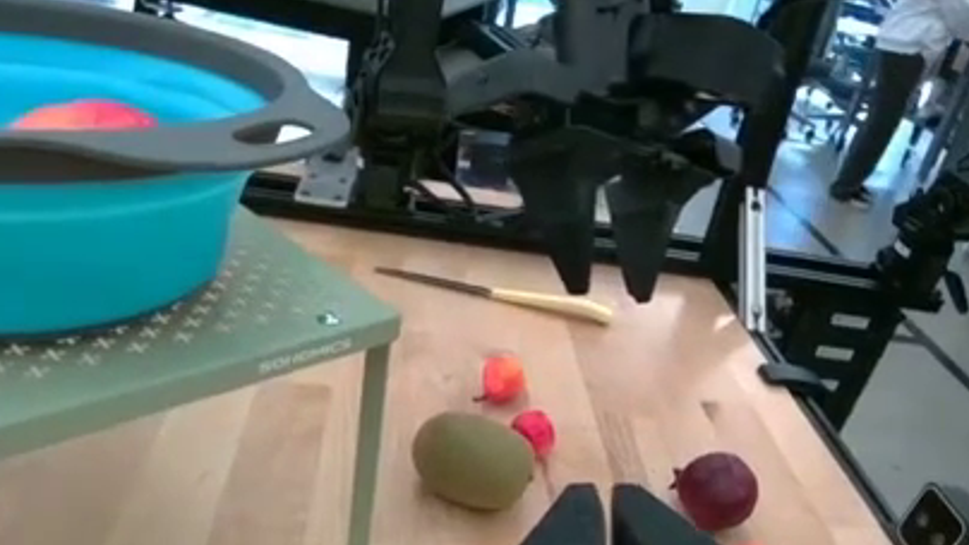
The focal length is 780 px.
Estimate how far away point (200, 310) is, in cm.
29.2
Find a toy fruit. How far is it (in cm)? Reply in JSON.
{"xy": [471, 454], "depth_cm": 44.4}
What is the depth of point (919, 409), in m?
2.726
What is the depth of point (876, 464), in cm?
234.7
